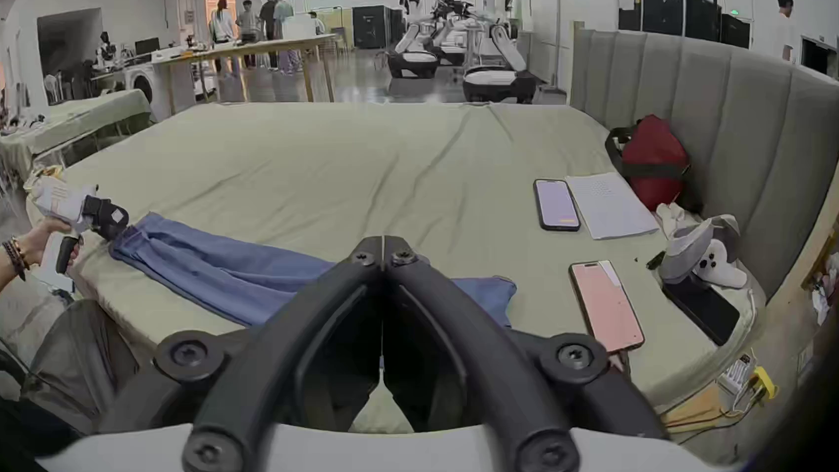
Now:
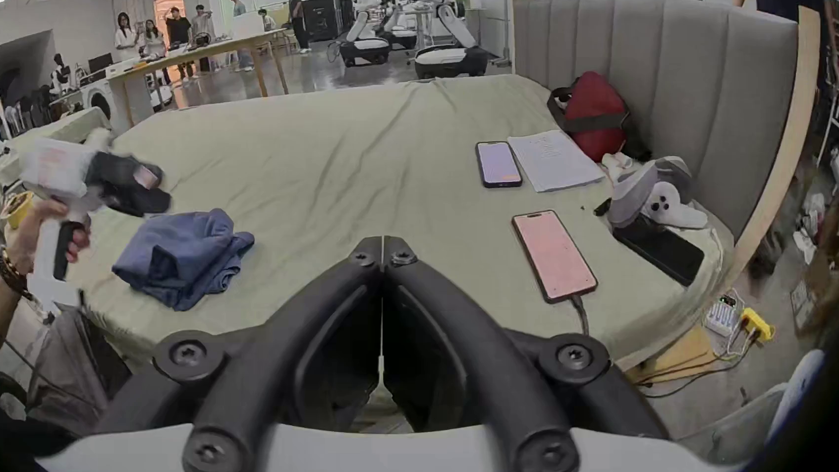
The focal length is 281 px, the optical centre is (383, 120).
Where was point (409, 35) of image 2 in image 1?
[457, 52]
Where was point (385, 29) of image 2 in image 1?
[434, 43]
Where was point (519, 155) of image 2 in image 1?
[577, 197]
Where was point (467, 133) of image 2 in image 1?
[525, 167]
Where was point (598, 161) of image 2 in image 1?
[653, 210]
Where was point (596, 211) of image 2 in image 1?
[649, 265]
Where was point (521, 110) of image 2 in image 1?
[578, 148]
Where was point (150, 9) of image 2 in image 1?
[201, 0]
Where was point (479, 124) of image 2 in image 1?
[537, 159]
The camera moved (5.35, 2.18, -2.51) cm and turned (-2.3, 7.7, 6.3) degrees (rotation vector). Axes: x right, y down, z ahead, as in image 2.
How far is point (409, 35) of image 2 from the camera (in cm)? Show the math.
In image 1: (457, 52)
Lens distortion: small
Corrected for the turn = (457, 52) rotated by (2.3, -7.7, -6.3) degrees = (410, 36)
Shift in x = 410 - 409 = 1 px, too small to triangulate
Estimated depth ~ 491.3 cm
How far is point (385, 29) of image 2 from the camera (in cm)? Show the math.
In image 1: (434, 43)
Lens distortion: small
Corrected for the turn = (434, 43) rotated by (2.3, -7.7, -6.3) degrees = (387, 29)
Shift in x = 387 - 385 = 2 px, too small to triangulate
Estimated depth ~ 491.9 cm
